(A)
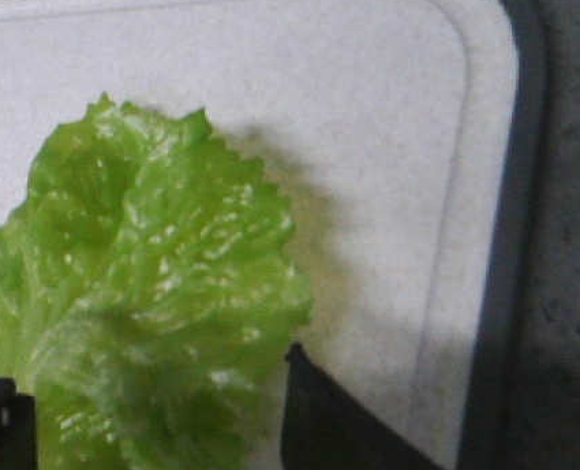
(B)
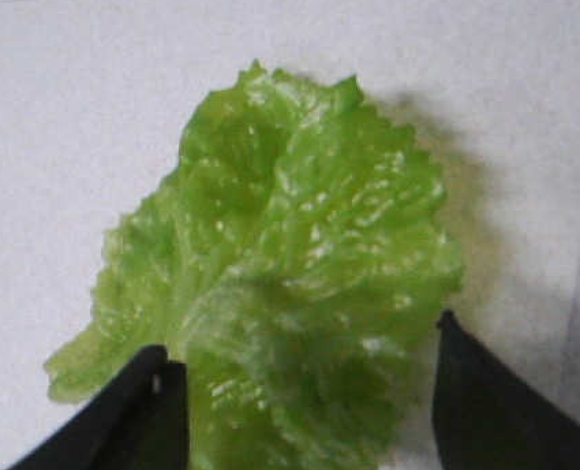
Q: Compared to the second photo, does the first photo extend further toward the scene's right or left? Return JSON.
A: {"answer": "right"}
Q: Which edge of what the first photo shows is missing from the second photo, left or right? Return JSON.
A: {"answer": "right"}
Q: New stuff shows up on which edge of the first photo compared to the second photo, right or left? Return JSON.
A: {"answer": "right"}
